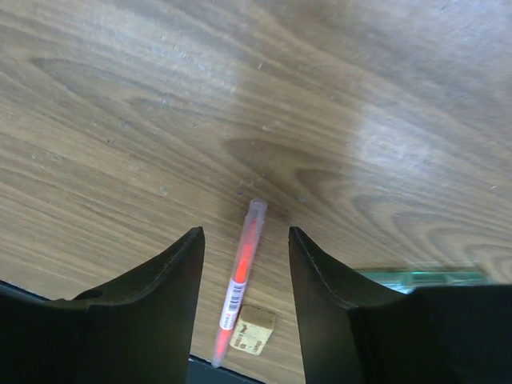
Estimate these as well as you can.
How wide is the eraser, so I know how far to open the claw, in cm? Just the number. 2.2
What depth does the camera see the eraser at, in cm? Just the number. 19.6
